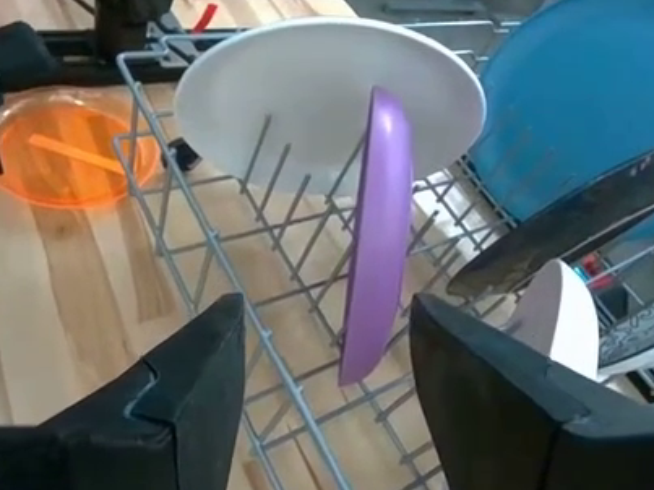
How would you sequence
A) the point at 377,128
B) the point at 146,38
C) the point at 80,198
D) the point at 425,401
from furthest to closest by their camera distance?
the point at 146,38
the point at 80,198
the point at 377,128
the point at 425,401

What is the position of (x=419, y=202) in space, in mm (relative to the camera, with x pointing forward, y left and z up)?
(605, -104, 49)

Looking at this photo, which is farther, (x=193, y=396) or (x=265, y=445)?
(x=265, y=445)

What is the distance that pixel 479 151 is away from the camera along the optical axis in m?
0.597

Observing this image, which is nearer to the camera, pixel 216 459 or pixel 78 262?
pixel 216 459

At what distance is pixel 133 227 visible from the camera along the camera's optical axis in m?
0.459

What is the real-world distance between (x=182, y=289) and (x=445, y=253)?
272mm

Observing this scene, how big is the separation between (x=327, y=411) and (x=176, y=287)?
0.522 feet

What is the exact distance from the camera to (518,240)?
359mm

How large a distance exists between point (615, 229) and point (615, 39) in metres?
0.284

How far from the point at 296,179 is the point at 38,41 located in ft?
0.772

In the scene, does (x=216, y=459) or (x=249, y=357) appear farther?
(x=249, y=357)

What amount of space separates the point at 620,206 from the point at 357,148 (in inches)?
7.82

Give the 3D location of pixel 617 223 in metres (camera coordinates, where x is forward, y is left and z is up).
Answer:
(0.353, -0.188, 0.015)

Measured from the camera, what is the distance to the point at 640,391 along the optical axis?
53.1 cm

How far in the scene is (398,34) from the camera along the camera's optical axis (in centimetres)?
30.0

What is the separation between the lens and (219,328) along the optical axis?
0.084 meters

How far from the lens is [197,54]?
59.5 cm

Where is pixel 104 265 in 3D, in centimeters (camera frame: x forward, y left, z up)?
(42.7, 18.5, -1.7)

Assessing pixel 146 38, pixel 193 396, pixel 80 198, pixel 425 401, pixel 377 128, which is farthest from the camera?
pixel 146 38

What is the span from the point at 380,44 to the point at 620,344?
1.125 ft

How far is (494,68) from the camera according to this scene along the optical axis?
596 mm

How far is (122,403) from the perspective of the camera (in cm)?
6.1
